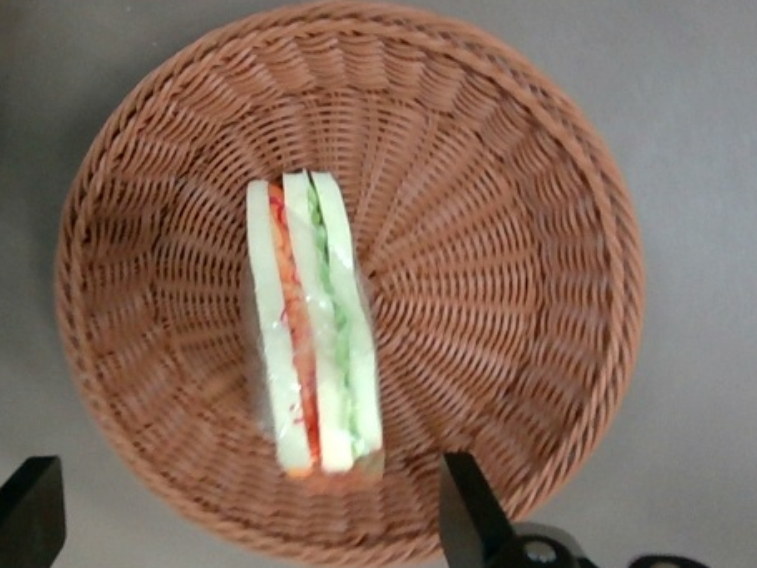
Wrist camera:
Operator: Estimate the sideways and vertical offset of the basket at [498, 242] from the gripper's line of sight. Measure in cm.
Robot: Right: 10cm, then up: 3cm.
Operator: Estimate how much forward motion is left before the fingertips draw even with the basket. Measure in cm.
Robot: Roughly 19cm.
Operator: gap between jaw tips and the sandwich in cm?
Robot: Roughly 12cm.
